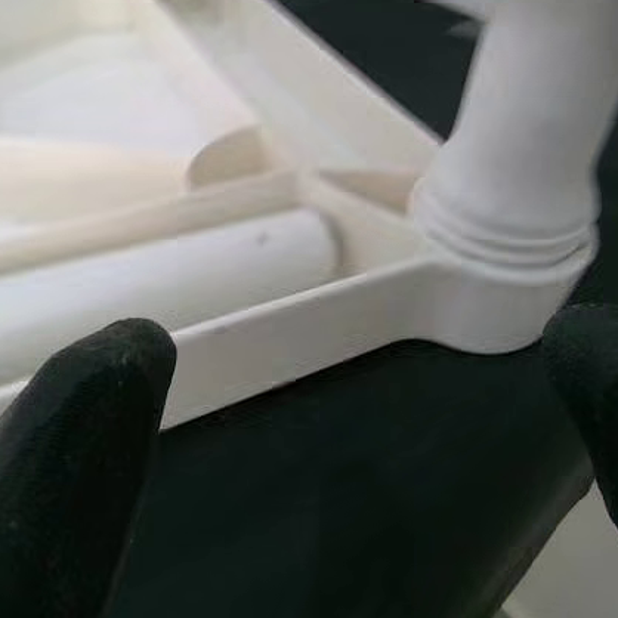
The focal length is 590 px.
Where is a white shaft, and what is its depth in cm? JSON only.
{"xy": [507, 197], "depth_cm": 14.9}
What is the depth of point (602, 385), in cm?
7.9
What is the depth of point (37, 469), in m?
0.061
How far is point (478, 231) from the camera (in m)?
0.154
